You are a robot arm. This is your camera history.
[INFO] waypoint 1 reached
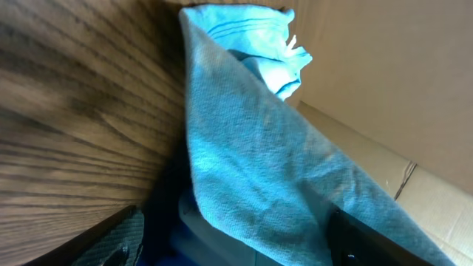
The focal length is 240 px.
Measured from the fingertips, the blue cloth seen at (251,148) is 2.9 centimetres away.
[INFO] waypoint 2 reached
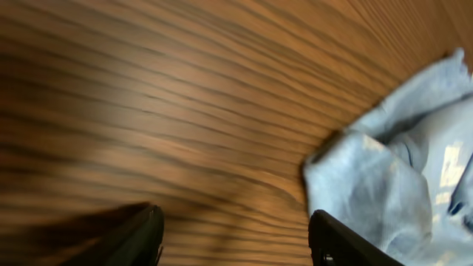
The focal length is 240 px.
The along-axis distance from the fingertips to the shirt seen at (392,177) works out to 4.8 centimetres.
